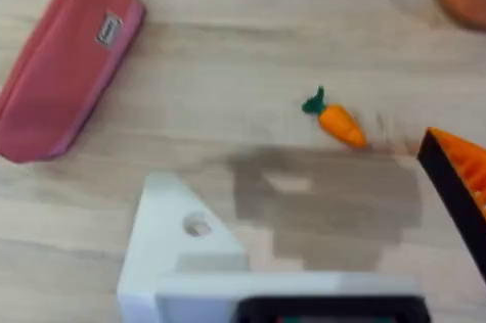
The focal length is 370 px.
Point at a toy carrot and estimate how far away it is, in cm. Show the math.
Position in the image: (340, 125)
Opposite edges: (311, 97), (361, 147)
Size in the image = √((361 - 311)² + (147 - 97)²) = 71 px
True size ≈ 8.0 cm
Depth = focal length × true size / size in the image = 370 × 8.0 / 71 = 41.7 cm
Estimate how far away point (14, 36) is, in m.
0.514
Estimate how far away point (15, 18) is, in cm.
52.2
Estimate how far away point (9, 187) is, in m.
0.450
